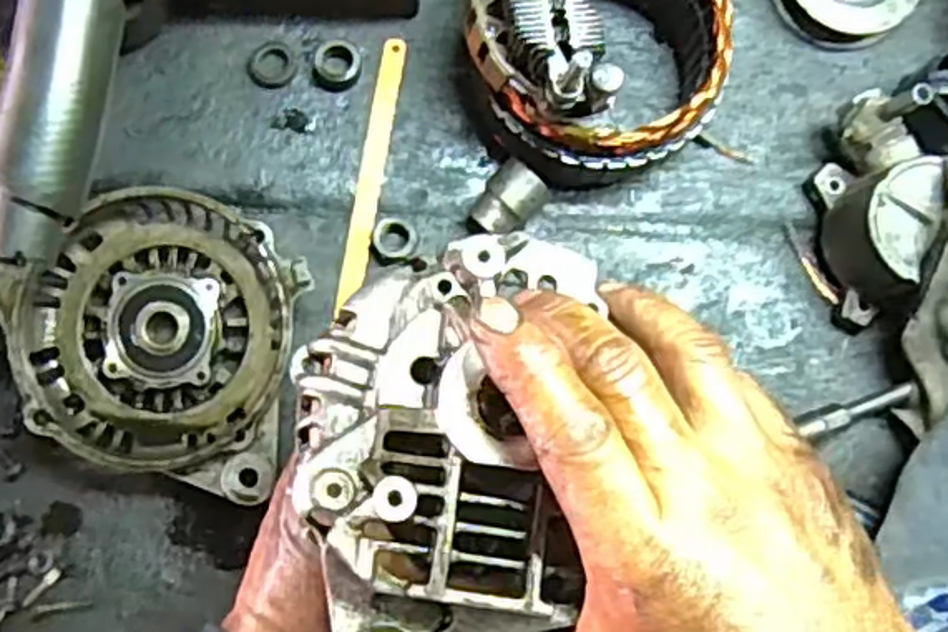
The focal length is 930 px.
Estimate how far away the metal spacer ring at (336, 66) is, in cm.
51.6
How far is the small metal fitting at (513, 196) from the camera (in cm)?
50.0
